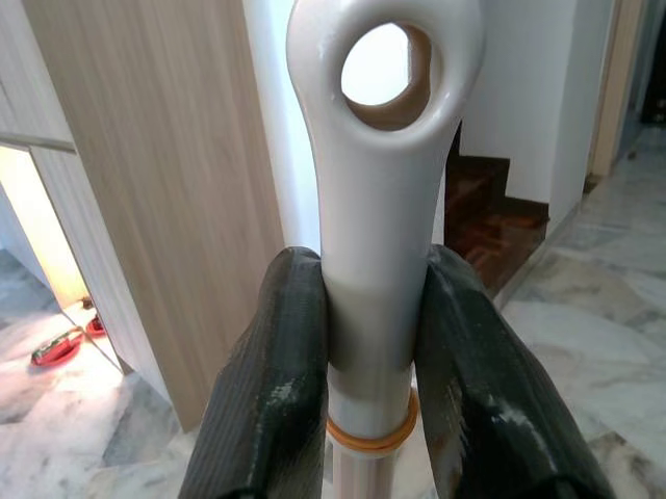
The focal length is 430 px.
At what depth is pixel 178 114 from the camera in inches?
36.14

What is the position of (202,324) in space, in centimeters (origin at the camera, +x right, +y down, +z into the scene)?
(-33.9, 19.7, 107.6)

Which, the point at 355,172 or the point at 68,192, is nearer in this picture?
the point at 355,172

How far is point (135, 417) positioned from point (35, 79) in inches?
34.70

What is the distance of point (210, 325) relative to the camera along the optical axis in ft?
3.595

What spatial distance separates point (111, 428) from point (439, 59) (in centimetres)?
135.8

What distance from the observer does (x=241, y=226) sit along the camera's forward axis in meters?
1.100

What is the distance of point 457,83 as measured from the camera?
2.50 inches

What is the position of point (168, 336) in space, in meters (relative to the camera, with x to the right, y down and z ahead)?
(-0.401, 0.213, 1.010)

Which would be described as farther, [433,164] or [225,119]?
[225,119]

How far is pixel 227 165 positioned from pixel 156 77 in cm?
24.5

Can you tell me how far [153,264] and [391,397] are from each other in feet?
3.121

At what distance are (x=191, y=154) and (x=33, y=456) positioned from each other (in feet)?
2.937

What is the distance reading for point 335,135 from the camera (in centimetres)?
6.3

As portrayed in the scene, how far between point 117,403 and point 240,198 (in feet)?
2.372

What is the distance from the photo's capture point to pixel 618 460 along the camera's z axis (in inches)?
36.21

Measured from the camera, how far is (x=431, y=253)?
0.283ft

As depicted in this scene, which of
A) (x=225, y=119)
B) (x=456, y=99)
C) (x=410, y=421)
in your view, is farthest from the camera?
(x=225, y=119)

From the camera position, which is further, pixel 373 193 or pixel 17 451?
pixel 17 451

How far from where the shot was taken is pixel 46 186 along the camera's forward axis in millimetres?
1056

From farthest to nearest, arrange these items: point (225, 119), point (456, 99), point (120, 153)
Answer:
point (225, 119) > point (120, 153) > point (456, 99)

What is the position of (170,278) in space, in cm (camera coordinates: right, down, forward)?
(-38.5, 7.1, 98.2)

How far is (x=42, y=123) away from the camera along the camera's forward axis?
0.878 metres
